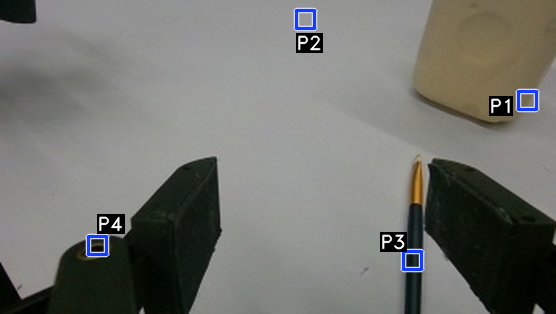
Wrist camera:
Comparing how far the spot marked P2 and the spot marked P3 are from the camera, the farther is the spot marked P2.
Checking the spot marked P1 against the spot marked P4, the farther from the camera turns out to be the spot marked P1.
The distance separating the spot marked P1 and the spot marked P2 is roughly 24.6 centimetres.
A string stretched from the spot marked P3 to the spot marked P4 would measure 14.7 centimetres.
